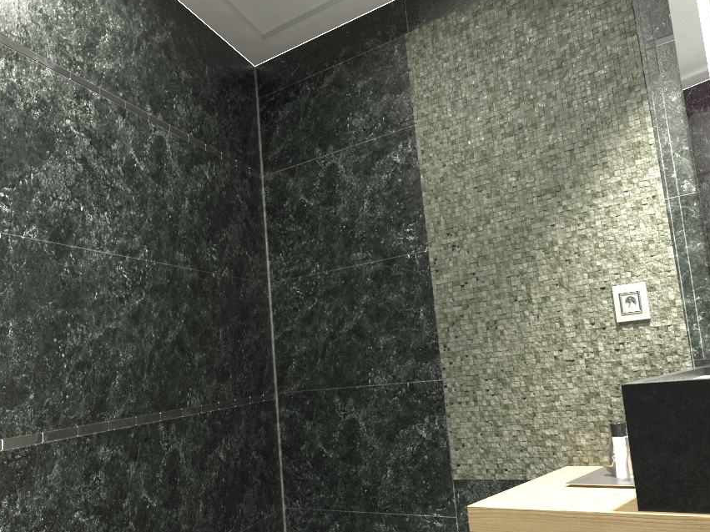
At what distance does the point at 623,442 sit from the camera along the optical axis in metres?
2.27

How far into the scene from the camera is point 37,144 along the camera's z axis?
229cm

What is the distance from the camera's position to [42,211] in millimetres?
2280

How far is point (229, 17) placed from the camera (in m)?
3.41

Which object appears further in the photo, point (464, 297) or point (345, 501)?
point (345, 501)

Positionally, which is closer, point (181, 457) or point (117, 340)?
point (117, 340)

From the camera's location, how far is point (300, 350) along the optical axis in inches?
143

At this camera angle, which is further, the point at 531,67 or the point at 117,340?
the point at 531,67

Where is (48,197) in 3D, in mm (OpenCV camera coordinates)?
(-908, -209, 2314)

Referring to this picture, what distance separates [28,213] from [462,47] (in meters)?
1.77

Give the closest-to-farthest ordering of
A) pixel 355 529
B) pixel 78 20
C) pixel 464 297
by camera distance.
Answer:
pixel 78 20 → pixel 464 297 → pixel 355 529

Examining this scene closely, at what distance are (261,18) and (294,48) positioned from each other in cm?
30

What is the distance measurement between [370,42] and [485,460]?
6.36 feet

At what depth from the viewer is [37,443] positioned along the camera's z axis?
2.17 meters

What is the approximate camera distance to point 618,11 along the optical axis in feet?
8.33

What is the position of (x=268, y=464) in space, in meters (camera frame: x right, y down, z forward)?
(-0.40, 0.93, 3.56)

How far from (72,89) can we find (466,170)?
57.9 inches

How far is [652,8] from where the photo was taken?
8.05 feet

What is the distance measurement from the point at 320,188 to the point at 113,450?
1585mm

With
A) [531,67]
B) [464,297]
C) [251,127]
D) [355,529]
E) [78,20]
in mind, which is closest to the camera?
[78,20]

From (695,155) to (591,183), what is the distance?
1.32ft

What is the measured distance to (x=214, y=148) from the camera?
11.2 feet

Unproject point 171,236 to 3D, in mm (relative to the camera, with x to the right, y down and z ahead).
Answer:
(-708, -118, 2957)
